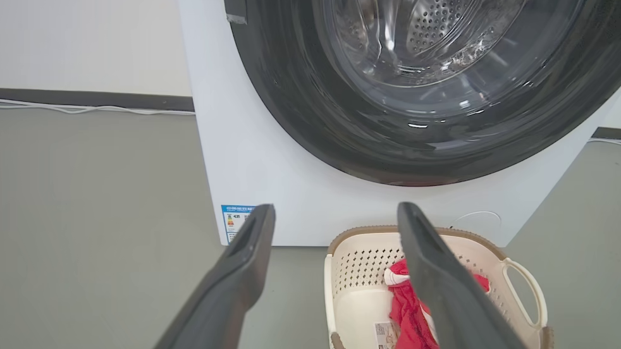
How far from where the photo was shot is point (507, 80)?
0.426m

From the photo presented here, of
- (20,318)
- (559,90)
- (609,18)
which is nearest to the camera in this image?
(609,18)

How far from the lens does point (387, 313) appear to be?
0.559 m

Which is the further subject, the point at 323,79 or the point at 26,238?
the point at 26,238

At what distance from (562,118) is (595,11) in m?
0.140

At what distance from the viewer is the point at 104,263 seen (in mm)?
619

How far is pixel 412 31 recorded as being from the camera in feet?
1.350

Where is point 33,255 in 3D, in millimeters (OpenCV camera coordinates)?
(-529, 155, 620)

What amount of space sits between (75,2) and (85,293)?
0.860 m

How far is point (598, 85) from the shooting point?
378mm

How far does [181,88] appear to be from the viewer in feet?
3.709

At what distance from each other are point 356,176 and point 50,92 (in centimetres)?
114.6

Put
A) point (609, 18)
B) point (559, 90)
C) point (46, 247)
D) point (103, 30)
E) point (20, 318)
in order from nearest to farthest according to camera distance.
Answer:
point (609, 18) → point (559, 90) → point (20, 318) → point (46, 247) → point (103, 30)

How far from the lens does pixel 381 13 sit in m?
0.397

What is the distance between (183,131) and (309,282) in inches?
24.77

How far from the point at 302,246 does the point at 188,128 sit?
55.8 cm

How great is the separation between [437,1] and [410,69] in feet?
0.288

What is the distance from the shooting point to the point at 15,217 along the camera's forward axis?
682 mm

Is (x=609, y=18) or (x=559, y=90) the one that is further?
(x=559, y=90)

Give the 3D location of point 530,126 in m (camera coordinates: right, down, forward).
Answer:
(0.320, -0.071, 0.426)

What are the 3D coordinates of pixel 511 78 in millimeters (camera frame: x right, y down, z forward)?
(287, -138, 424)

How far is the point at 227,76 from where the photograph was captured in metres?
0.419

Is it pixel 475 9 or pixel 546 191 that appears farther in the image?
pixel 546 191
